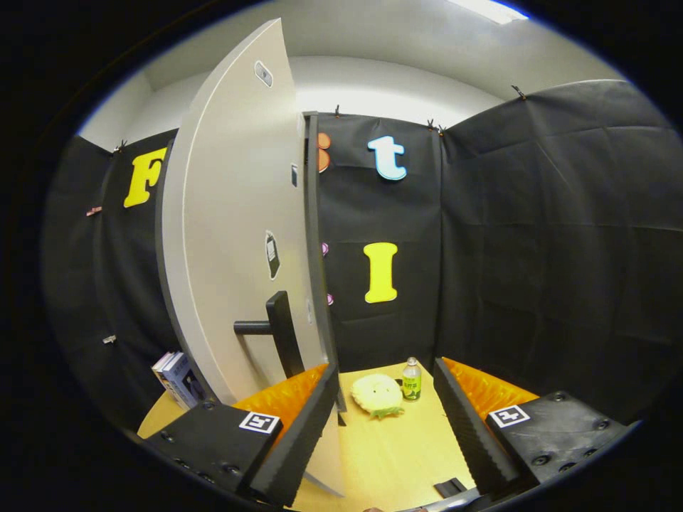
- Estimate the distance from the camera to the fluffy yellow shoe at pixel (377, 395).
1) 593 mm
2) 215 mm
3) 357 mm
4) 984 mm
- 1
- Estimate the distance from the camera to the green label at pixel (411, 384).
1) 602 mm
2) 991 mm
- 1
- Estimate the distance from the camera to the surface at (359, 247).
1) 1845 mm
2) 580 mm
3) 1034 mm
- 3
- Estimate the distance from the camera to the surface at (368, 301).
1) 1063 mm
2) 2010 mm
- 1
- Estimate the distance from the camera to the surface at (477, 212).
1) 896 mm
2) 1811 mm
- 1
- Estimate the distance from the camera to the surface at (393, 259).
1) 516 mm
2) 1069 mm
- 2
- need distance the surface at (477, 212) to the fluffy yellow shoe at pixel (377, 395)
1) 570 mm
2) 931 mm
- 2
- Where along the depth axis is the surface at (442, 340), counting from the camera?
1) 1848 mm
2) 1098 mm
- 2
